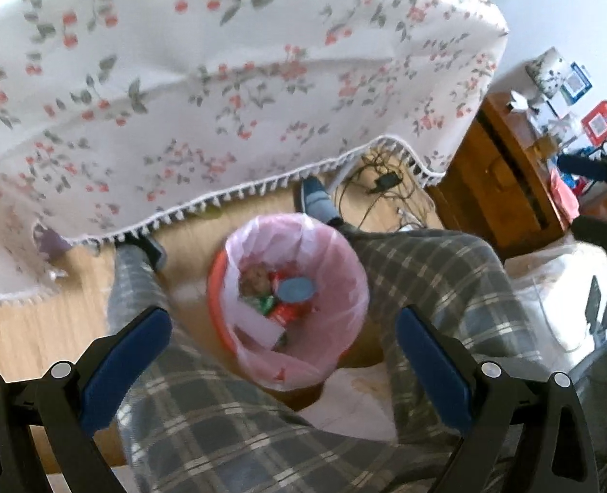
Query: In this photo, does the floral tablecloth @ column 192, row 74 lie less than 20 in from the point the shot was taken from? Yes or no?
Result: Yes
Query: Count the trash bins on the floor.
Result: There is one trash bin.
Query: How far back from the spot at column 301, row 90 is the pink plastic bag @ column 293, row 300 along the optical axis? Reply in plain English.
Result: From the viewpoint, the pink plastic bag @ column 293, row 300 is farther than the spot at column 301, row 90 by approximately 15.8 in.
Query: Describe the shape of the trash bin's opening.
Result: Round
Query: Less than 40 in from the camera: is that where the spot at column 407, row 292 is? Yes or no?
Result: Yes
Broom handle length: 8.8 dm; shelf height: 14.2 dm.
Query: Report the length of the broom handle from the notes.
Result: The broom handle is 8.8 dm long.
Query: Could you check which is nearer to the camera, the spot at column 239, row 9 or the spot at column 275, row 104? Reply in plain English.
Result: Of the spot at column 275, row 104 and the spot at column 239, row 9, the one nearer the lens is the spot at column 239, row 9.
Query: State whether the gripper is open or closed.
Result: The gripper is open.
